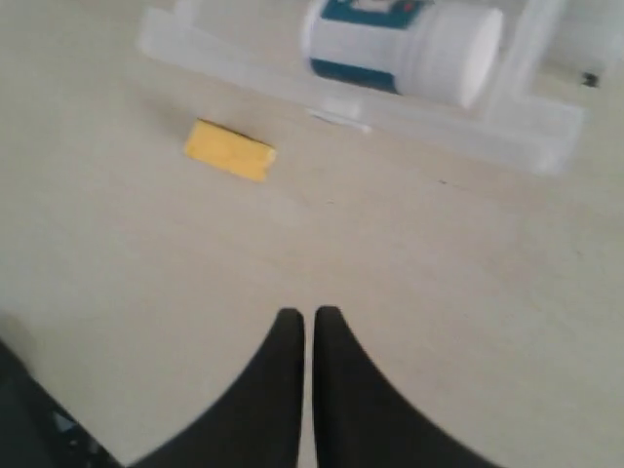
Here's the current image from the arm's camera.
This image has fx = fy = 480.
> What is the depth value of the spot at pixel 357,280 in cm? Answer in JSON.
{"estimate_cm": 37.5}
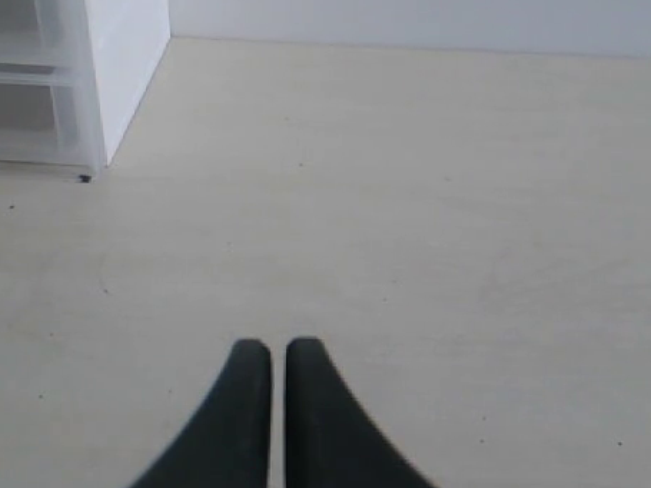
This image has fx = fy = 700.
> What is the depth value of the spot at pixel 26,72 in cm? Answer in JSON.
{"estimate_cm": 42.9}
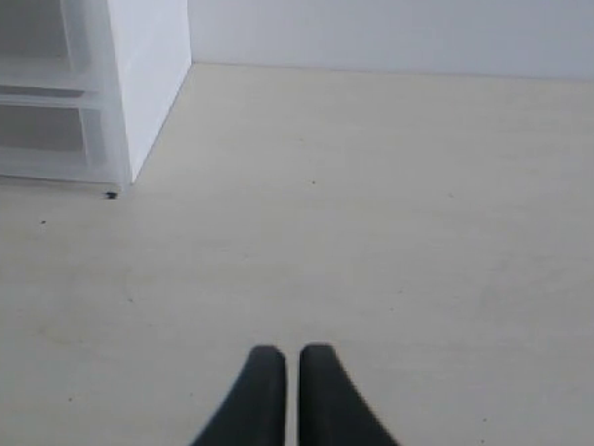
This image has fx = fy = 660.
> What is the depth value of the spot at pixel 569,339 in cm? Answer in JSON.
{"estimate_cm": 37.3}
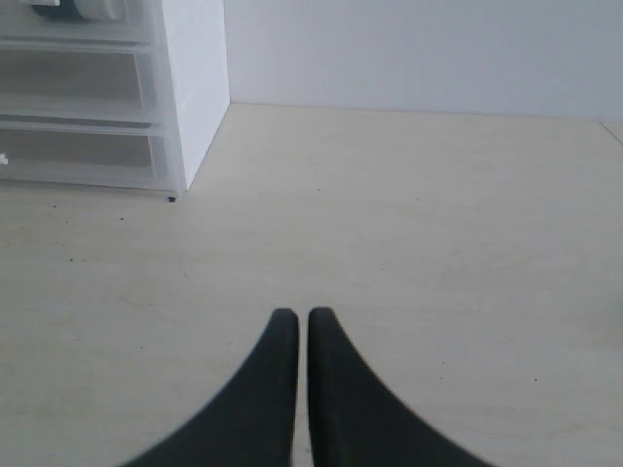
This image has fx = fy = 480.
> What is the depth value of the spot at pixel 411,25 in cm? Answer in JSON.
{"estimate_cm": 60.2}
